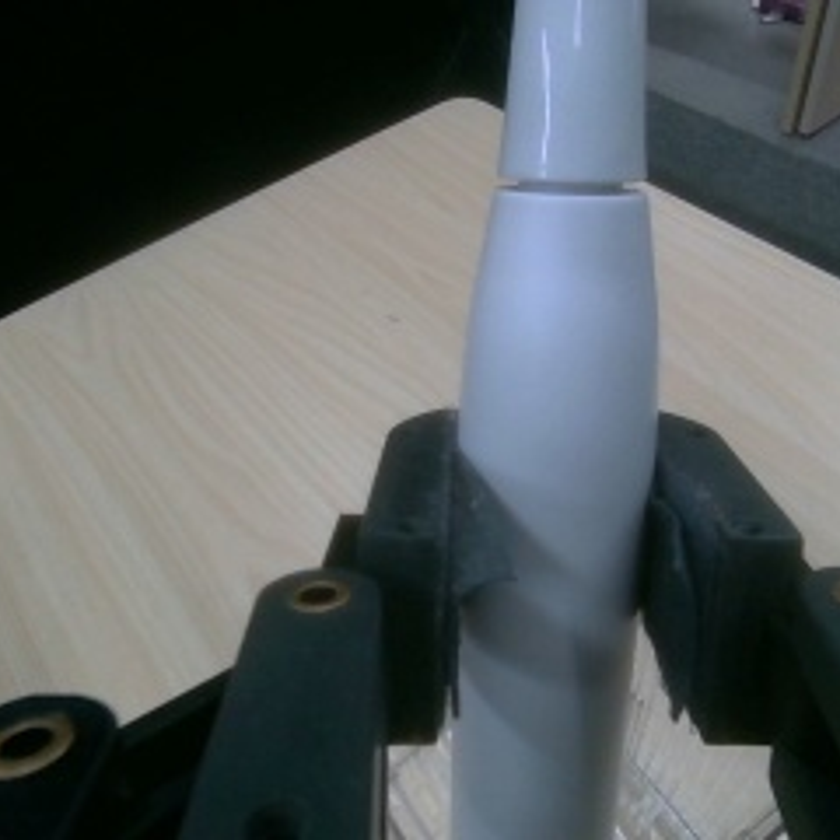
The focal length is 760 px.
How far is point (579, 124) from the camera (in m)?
0.080
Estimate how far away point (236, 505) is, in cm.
37.3
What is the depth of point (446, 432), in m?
0.096
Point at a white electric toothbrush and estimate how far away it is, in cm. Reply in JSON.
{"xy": [561, 337], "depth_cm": 8.2}
